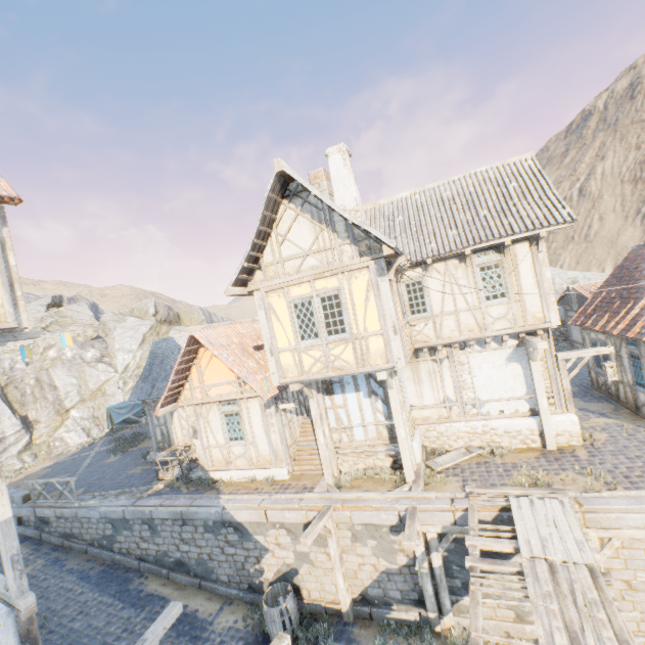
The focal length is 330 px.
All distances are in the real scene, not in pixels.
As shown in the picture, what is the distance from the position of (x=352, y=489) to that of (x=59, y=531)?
13.4 meters

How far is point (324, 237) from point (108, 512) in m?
13.6

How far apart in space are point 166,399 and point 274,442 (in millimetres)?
4601

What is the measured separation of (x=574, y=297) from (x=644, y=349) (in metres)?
11.6

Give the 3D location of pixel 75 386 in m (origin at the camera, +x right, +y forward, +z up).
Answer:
(-26.46, 34.85, -6.86)

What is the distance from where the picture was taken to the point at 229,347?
41.6 feet

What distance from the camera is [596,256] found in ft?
153

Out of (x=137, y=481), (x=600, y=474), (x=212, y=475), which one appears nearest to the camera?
(x=600, y=474)

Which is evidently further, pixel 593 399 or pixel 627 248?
pixel 627 248

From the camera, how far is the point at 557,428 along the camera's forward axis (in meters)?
10.9

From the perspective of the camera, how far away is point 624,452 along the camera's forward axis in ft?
32.2

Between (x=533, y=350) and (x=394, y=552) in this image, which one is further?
(x=533, y=350)

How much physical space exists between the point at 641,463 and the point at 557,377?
9.64ft

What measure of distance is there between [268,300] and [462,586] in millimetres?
9589

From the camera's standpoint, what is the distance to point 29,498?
15113 millimetres

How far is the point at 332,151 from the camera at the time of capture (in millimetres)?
13182

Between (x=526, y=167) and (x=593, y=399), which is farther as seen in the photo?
(x=593, y=399)

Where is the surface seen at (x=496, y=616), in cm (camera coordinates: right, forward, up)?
(457, 864, -774)

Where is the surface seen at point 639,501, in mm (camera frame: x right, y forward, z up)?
(7285, 7570, -4109)

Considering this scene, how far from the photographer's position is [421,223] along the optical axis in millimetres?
12050

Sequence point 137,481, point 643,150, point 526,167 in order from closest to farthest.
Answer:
point 526,167
point 137,481
point 643,150

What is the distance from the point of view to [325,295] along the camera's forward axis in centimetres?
946

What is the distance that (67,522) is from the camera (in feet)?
46.0
